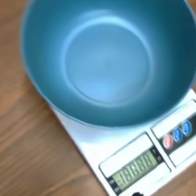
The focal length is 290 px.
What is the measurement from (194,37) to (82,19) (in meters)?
0.126

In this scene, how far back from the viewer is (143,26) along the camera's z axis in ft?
1.108

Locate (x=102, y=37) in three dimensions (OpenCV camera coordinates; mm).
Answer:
(6, -68, 337)

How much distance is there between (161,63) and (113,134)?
9.7 cm

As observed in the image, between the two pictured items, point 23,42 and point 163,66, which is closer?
point 23,42

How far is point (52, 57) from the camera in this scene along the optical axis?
1.033 ft

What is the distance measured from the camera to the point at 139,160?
32.6 centimetres

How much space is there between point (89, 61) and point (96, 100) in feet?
0.148

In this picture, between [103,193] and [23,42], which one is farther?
[103,193]

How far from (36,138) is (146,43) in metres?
0.167

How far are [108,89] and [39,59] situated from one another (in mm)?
80

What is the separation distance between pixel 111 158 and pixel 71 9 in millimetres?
166

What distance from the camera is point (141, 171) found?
1.064 feet

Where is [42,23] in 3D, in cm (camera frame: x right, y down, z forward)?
(-5.3, -7.1, 29.6)

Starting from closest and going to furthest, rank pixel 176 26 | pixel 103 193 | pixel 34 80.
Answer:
pixel 34 80
pixel 176 26
pixel 103 193

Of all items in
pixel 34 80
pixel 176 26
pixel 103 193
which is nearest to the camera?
pixel 34 80

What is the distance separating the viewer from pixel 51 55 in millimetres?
314

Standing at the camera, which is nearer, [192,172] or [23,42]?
[23,42]

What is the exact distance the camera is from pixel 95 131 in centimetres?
32.9

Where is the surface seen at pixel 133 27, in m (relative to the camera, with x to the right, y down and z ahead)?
(0.041, -0.081, 0.342)

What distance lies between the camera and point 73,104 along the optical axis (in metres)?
0.305

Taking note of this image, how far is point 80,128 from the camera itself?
329mm

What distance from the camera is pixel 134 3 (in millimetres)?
326
